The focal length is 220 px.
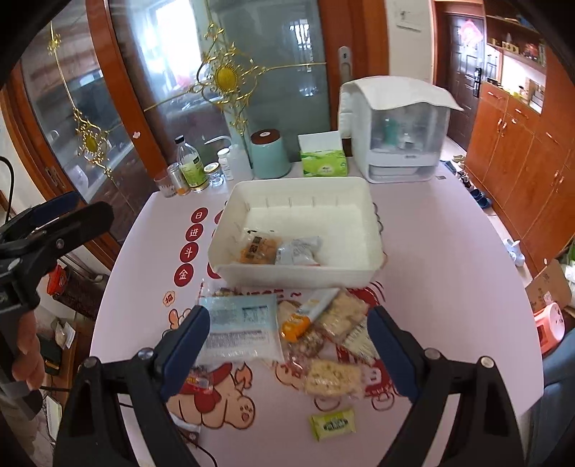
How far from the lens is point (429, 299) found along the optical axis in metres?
0.357

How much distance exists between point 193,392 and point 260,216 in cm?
43.3

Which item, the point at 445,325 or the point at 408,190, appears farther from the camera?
the point at 408,190

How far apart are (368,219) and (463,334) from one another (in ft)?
1.027

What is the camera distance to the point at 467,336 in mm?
291

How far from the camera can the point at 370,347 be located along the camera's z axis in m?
0.310

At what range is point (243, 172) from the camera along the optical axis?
2.092 feet

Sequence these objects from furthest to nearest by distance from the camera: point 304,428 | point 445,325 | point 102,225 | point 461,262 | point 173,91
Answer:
1. point 173,91
2. point 461,262
3. point 445,325
4. point 304,428
5. point 102,225

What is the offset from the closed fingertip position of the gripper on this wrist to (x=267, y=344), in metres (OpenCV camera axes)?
(-0.034, 0.113, 0.185)

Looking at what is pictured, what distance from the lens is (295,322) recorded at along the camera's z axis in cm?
33.4

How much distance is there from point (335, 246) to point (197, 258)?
0.323 meters

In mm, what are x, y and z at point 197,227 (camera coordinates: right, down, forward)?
(-252, -55, 568)

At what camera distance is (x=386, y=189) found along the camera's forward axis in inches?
21.94

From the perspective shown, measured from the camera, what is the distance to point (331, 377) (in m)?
0.284

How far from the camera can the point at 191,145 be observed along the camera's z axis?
2.100 feet

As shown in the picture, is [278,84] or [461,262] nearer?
[461,262]

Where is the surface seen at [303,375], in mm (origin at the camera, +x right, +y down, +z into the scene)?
(24, 210, 317)

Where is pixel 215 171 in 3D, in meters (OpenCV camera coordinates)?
(-0.232, -0.239, 0.640)

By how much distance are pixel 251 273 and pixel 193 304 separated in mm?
163

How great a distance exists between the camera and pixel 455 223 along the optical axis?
1.482 ft

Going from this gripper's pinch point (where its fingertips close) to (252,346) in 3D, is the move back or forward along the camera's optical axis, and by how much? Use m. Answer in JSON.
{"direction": "forward", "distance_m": 0.181}

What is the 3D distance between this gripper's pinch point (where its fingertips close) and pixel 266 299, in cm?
25.5

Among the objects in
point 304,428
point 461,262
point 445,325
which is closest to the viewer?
point 304,428

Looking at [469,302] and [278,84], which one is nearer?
[469,302]

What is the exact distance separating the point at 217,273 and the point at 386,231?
0.375m

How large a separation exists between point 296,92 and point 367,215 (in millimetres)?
433

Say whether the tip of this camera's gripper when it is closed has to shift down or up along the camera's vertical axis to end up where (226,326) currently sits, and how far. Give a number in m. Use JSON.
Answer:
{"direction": "down", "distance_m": 0.094}
